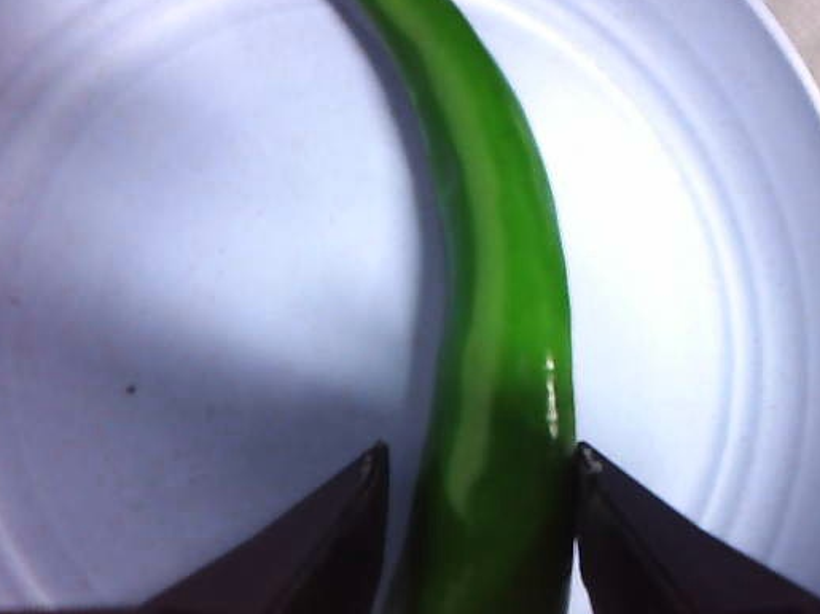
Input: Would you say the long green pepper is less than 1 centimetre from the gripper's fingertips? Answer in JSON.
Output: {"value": false}
